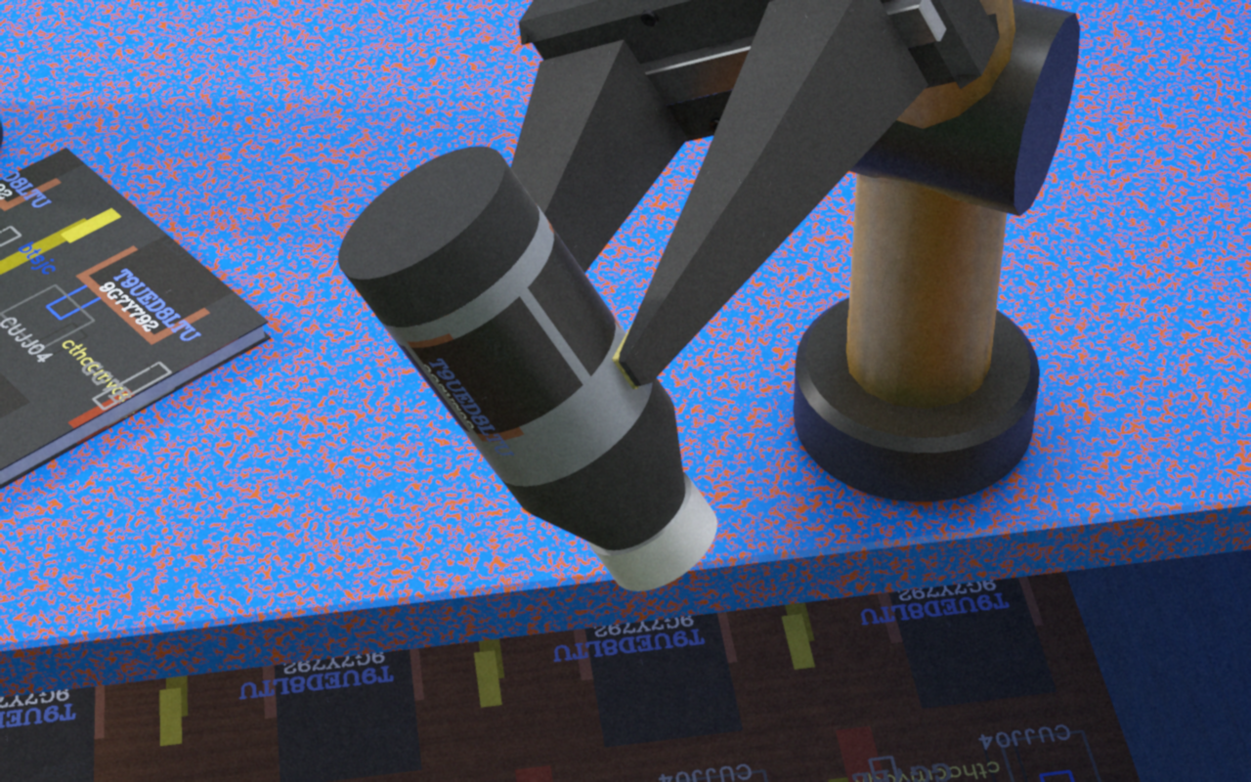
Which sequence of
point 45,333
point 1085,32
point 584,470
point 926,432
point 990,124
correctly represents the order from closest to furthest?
point 584,470 → point 990,124 → point 926,432 → point 45,333 → point 1085,32

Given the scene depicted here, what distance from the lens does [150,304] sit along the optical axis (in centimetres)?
104.8

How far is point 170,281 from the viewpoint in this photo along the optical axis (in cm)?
105.8

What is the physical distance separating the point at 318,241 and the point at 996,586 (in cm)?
100.4

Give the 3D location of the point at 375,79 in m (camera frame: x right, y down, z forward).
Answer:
(-0.117, -0.146, 1.174)

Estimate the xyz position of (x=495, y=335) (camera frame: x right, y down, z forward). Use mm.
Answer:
(-29, -12, 565)

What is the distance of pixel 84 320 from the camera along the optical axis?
1.041 metres

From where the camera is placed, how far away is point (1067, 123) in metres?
1.140

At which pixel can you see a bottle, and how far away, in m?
(529,362), 0.570 m

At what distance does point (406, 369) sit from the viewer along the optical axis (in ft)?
3.382

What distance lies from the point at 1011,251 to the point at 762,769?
84.5 centimetres

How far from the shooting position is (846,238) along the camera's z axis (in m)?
1.085

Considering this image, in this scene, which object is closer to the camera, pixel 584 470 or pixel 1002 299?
pixel 584 470

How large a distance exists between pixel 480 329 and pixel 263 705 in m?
1.382

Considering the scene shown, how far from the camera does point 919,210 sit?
89.3 centimetres

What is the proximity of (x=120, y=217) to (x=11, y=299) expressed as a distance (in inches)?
2.56

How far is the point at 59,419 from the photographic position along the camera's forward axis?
3.278ft

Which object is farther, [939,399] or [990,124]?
[939,399]
